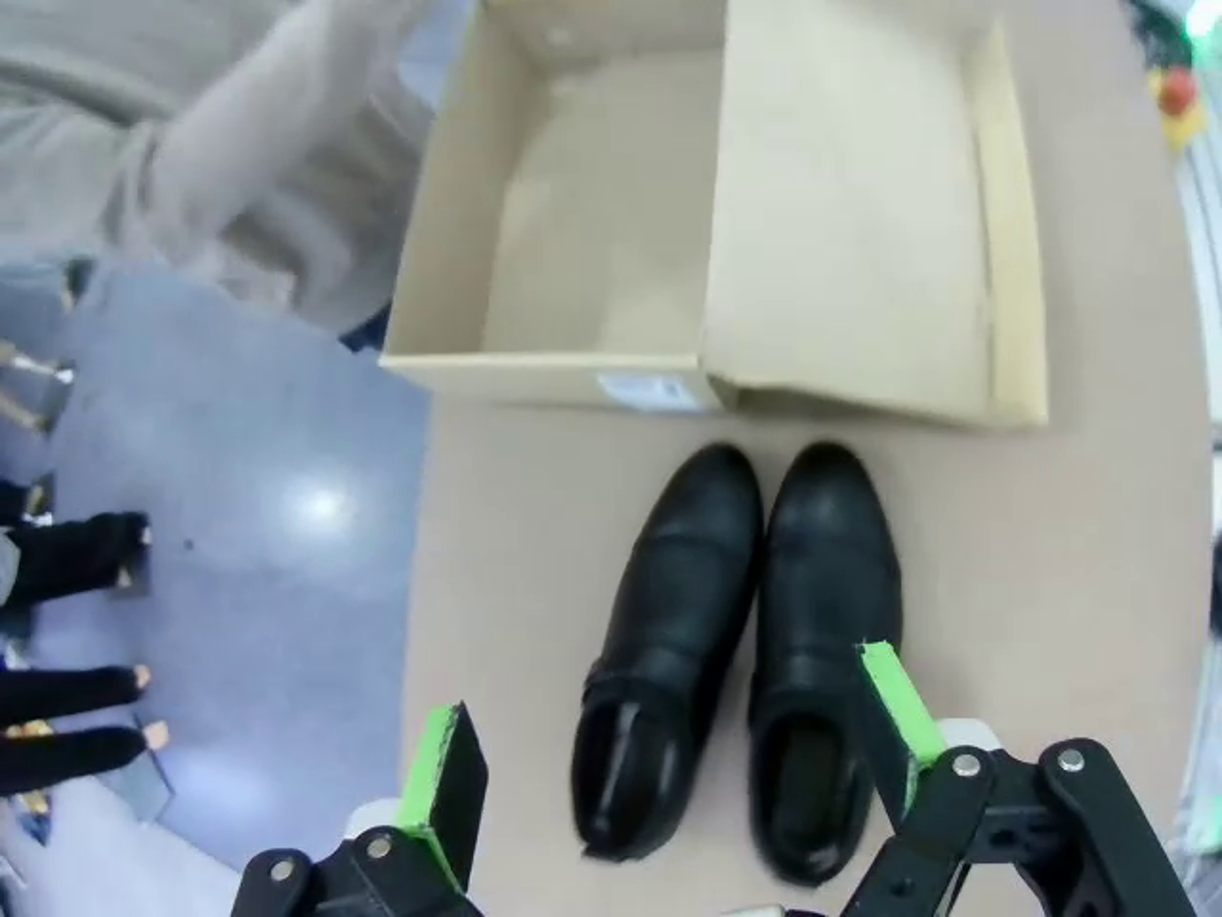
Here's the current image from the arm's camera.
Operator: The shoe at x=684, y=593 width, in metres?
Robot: 0.075 metres.
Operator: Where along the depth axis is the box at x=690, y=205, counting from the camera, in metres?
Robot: 0.498 metres.
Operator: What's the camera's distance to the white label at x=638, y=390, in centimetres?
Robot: 41.9 centimetres.
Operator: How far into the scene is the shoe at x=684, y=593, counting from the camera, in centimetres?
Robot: 40.9 centimetres.
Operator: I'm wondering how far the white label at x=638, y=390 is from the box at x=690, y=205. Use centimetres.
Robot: 18.3 centimetres.
